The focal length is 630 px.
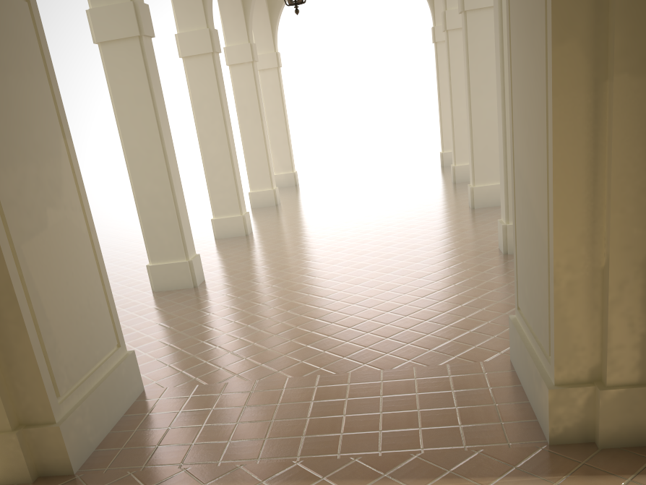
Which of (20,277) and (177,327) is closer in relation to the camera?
(20,277)

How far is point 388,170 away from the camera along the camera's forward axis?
21547 millimetres

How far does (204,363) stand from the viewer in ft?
21.5

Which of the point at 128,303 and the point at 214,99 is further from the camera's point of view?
the point at 214,99

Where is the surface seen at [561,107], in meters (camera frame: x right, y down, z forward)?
(1.36, -0.76, 3.79)

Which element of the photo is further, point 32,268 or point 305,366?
point 305,366

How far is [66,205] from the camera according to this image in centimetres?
526

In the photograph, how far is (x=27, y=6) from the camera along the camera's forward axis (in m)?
5.19

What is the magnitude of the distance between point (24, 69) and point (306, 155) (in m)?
28.5

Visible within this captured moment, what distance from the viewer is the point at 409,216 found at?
13054 mm

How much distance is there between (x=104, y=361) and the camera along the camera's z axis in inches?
217

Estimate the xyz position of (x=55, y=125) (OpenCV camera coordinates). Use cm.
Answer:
(-217, -94, 531)

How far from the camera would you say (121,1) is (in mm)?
8998

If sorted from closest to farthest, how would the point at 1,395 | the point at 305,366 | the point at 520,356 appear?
the point at 1,395
the point at 520,356
the point at 305,366

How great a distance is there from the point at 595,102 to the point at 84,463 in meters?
4.36

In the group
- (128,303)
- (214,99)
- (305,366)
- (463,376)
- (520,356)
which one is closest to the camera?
(520,356)

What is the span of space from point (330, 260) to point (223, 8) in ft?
28.6

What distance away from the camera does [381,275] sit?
898 cm

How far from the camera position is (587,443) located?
4151mm

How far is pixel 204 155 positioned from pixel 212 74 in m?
1.56

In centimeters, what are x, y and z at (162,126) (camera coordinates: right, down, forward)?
(-230, -164, 938)

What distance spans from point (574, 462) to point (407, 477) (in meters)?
1.08

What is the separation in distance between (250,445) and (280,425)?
349mm
